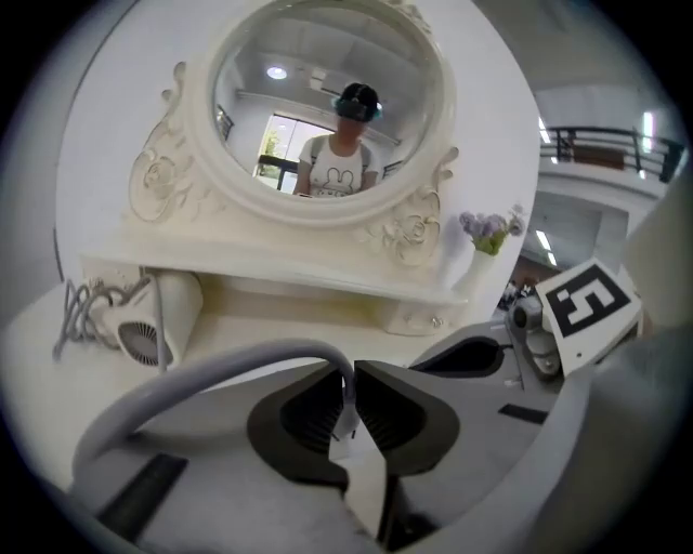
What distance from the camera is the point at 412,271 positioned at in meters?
0.377

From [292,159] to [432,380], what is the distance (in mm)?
355

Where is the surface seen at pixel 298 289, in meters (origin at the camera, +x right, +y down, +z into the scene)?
(-0.094, 0.025, 0.308)

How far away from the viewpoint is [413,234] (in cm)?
32.2

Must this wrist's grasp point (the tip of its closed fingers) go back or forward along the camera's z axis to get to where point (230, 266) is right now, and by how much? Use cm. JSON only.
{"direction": "forward", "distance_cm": 5.6}

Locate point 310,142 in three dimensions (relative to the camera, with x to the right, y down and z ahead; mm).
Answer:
(-68, -253, 251)

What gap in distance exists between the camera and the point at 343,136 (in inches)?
10.24

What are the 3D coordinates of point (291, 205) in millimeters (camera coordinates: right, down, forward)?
(-90, -118, 248)

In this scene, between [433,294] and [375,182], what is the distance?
0.240m

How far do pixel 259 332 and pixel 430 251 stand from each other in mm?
388

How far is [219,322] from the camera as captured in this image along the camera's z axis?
7.59 inches

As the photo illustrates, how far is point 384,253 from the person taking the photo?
34.1 cm

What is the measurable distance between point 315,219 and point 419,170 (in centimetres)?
23.1

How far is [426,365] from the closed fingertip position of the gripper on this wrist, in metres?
0.083

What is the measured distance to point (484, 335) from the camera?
0.126 meters

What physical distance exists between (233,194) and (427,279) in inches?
17.95

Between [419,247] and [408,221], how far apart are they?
2.73 inches

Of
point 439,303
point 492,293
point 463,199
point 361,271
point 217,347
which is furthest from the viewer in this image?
point 492,293

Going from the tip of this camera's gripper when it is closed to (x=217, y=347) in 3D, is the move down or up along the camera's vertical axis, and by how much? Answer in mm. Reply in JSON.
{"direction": "down", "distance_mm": 32}

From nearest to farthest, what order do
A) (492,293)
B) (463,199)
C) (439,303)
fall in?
1. (439,303)
2. (463,199)
3. (492,293)

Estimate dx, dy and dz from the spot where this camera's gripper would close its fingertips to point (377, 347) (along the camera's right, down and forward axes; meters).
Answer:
(0.041, 0.062, 0.139)

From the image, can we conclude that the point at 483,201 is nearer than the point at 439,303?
No

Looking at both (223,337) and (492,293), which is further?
(492,293)

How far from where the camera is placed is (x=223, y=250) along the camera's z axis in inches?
8.18

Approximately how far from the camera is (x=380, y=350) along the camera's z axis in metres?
0.246

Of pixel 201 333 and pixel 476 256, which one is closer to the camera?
pixel 201 333

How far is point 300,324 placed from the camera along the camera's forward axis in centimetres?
25.1
